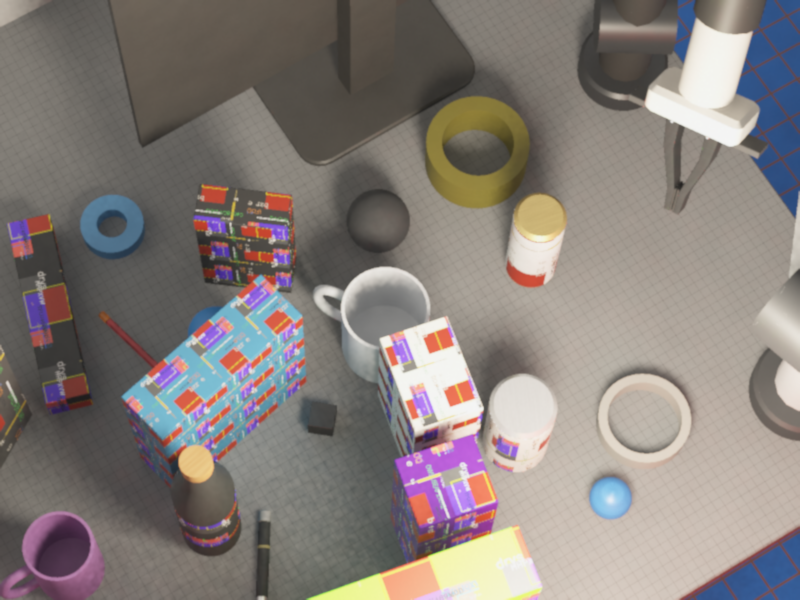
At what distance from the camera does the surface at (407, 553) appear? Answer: 2.06 meters
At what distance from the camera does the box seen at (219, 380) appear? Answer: 1.95 meters
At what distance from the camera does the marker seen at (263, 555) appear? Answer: 2.08 meters
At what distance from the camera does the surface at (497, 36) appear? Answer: 2.31 meters
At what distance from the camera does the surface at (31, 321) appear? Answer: 2.14 meters
